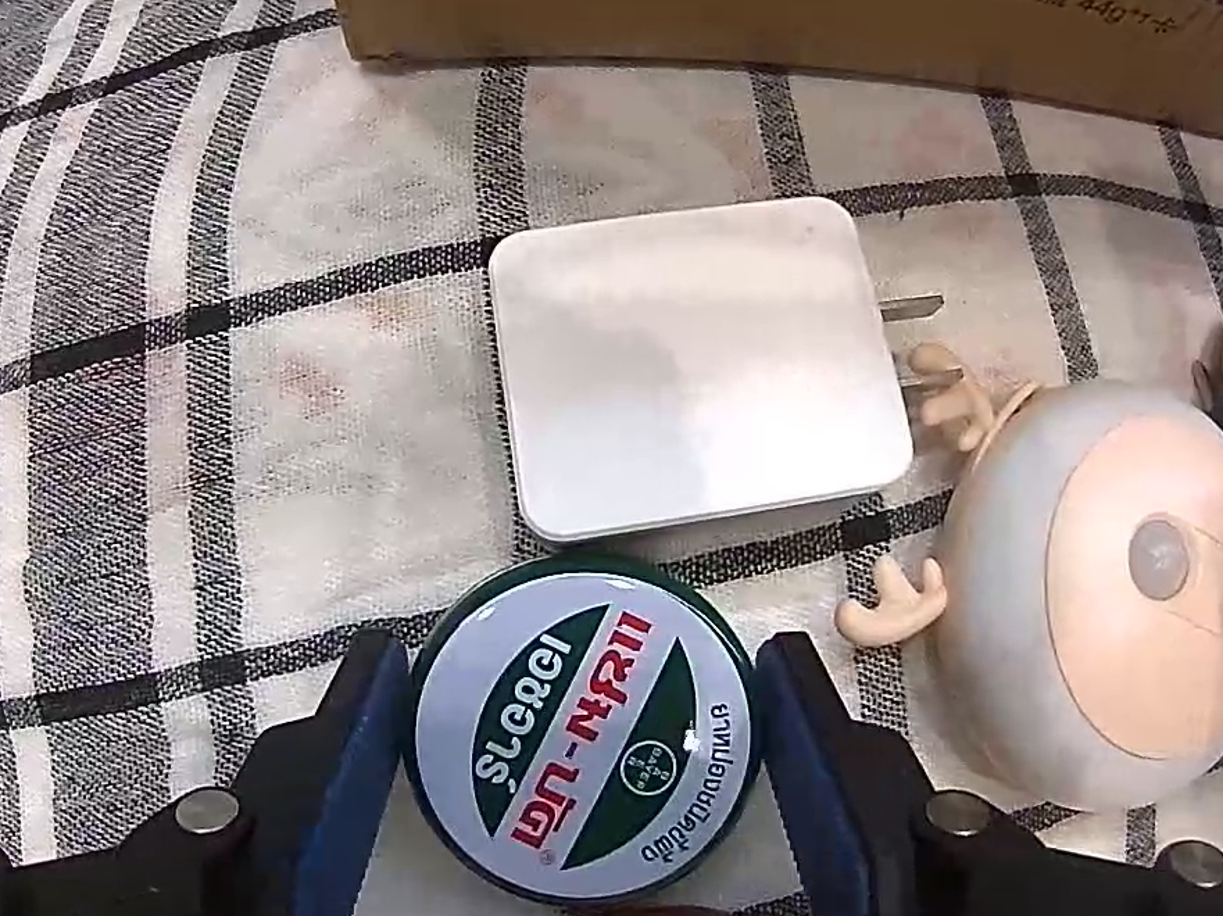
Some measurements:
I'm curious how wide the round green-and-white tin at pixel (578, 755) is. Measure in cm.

Close to 4.4 centimetres.

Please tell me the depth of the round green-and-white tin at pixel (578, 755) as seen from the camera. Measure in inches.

4.0 inches or so.

